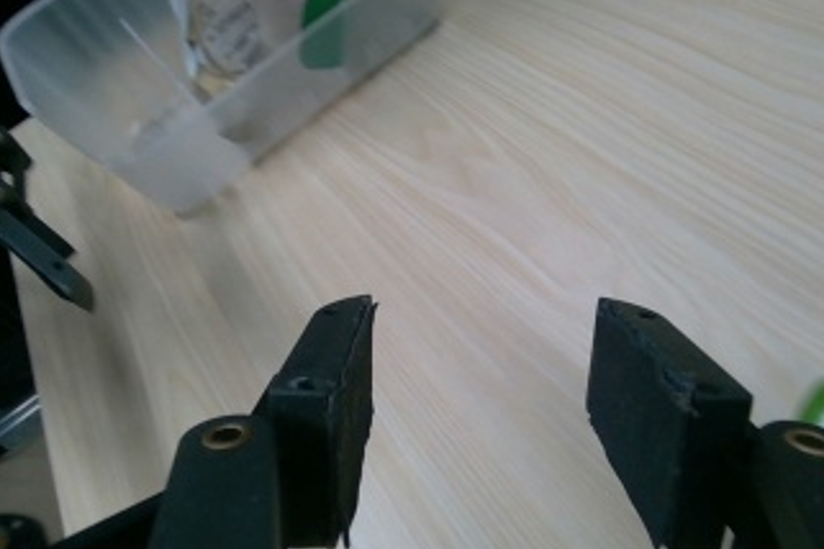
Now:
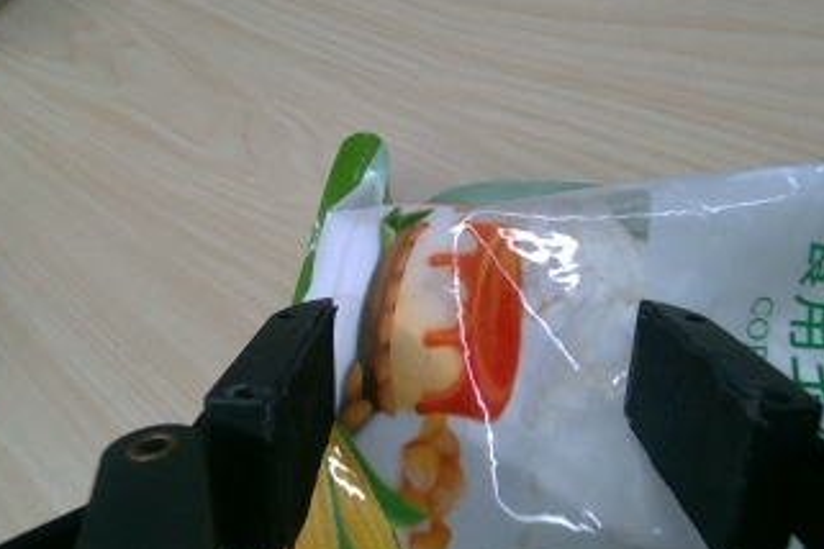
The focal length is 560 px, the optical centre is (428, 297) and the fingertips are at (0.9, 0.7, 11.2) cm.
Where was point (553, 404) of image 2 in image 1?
out of view
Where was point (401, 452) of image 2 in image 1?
out of view
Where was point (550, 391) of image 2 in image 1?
out of view
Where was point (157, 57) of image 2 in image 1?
[512, 174]
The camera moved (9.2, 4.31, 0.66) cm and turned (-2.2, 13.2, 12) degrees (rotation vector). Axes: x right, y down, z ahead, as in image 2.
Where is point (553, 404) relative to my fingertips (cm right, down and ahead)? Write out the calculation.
Same point in image 1: out of view, so can't triangulate
Depth by eye ≈ 10.1 cm
Right of the camera = (x − centre x) × depth ÷ focal length = (553 − 428) × 10.1 ÷ 560 = 2.3 cm
Down from the camera = (y − centre y) × depth ÷ focal length = (404 − 297) × 10.1 ÷ 560 = 1.9 cm
Offset = (right, down, depth) − fingertips = (2.3, 1.9, 10.1) − (0.9, 0.7, 11.2) = (1.4, 1.2, -1.1) cm
Is that point where the fingertips would close? yes
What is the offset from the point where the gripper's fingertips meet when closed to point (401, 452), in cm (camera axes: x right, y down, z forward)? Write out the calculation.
Same point in image 1: out of view, so can't triangulate
Depth by eye ≈ 10.1 cm
Right of the camera = (x − centre x) × depth ÷ focal length = (401 − 428) × 10.1 ÷ 560 = -0.5 cm
Down from the camera = (y − centre y) × depth ÷ focal length = (452 − 297) × 10.1 ÷ 560 = 2.8 cm
Offset = (right, down, depth) − fingertips = (-0.5, 2.8, 10.1) − (0.9, 0.7, 11.2) = (-1.4, 2.1, -1.1) cm
Is that point where the fingertips would close? maybe
